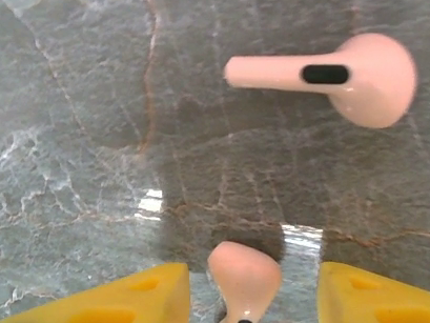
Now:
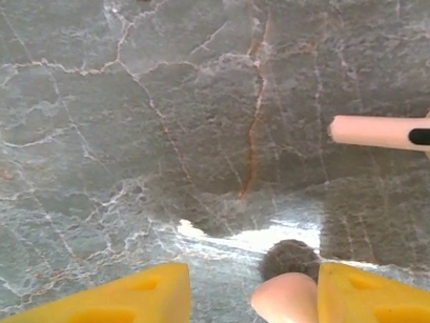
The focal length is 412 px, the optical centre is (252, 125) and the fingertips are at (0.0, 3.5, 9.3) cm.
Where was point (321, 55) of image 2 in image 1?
out of view
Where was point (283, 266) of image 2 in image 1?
[189, 229]
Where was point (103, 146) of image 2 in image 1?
out of view
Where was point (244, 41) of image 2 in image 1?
out of view
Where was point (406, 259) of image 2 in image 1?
[318, 221]
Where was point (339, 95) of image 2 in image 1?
[238, 34]
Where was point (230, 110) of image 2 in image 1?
[123, 52]
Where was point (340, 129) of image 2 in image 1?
[235, 70]
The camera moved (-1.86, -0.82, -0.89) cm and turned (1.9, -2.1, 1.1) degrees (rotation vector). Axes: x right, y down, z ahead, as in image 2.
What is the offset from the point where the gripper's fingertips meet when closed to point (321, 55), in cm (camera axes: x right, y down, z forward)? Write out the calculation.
Match in image 1: out of view, so can't triangulate
Estimated depth ≈ 8.6 cm
Right of the camera = (x − centre x) × depth / focal length = (321 − 252) × 8.6 / 412 = 1.4 cm
Down from the camera = (y − centre y) × depth / focal length = (55 − 125) × 8.6 / 412 = -1.5 cm
Offset = (right, down, depth) − fingertips = (1.4, -1.5, 8.6) − (0.0, 3.5, 9.3) = (1.4, -5.0, -0.7) cm
Between the fingers? no
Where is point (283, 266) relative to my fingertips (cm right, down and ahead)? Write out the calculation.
Match in image 1: (189, 229)
Lens distortion: small
Without the rotation = (189, 229) rotated by (-1.9, 2.1, -1.1) degrees = (206, 244)
Shift in x = 206 − 283 = -77 px
Pixels from centre = 206 − 252 = -46 px
Depth = (focal length × move right − pixels from centre × move ahead) / shift = (412 × (-1.86) − (-46) × (-0.89)) / (-77) = (-766.32 − 40.94) / (-77) = -807.26 / (-77) = 10.5 cm
Right of the camera = (x − centre x) × depth / focal length = (283 − 252) × 10.5 / 412 = 0.8 cm
Down from the camera = (y − centre y) × depth / focal length = (266 − 125) × 10.5 / 412 = 3.6 cm
Offset = (right, down, depth) − fingertips = (0.8, 3.6, 10.5) − (0.0, 3.5, 9.3) = (0.8, 0.1, 1.2) cm
Between the fingers? maybe
